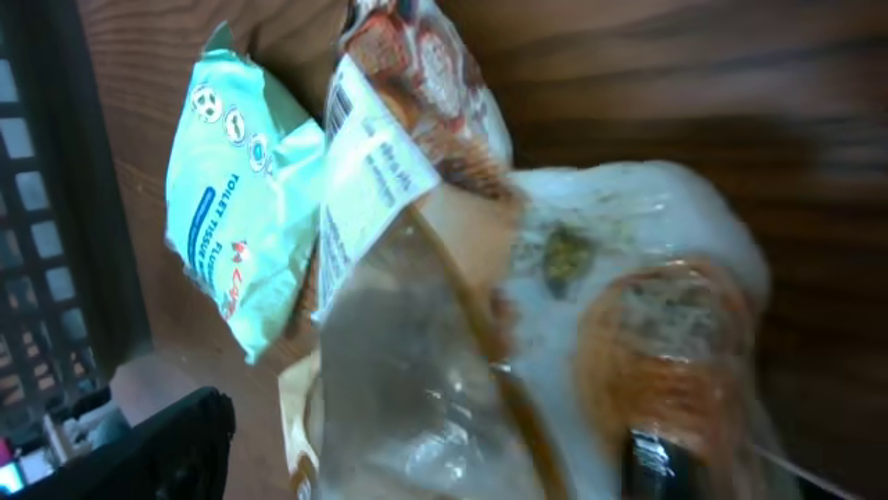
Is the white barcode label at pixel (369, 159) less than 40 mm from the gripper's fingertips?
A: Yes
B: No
B: No
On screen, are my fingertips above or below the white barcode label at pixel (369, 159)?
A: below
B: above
A: below
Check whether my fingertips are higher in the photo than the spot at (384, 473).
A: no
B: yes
B: yes
